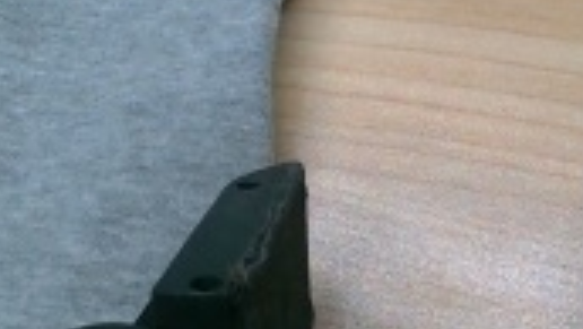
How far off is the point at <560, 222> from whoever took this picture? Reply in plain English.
The point at <560, 222> is at a depth of 113 mm.
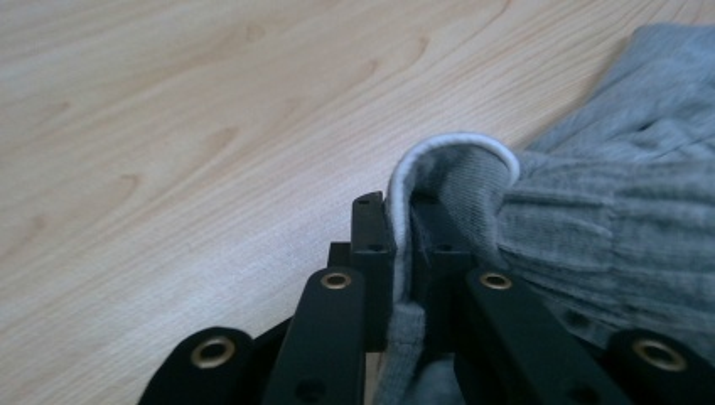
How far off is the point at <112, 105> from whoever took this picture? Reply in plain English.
The point at <112, 105> is at a depth of 190 mm.
